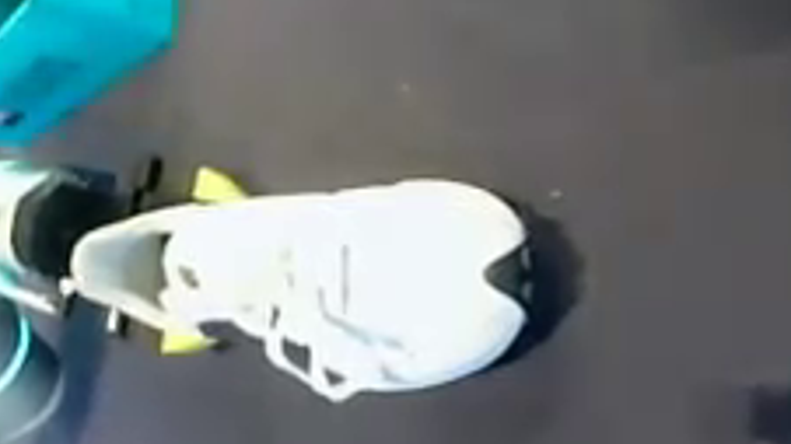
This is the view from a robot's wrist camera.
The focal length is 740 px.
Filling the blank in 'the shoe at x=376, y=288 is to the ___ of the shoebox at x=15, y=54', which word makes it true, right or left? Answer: right
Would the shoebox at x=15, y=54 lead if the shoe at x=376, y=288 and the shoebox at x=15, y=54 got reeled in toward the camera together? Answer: no
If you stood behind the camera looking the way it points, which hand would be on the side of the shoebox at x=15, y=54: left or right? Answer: left
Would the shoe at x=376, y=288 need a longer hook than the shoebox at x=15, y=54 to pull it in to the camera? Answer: no
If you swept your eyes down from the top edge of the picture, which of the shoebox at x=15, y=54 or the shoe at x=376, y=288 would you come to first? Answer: the shoebox
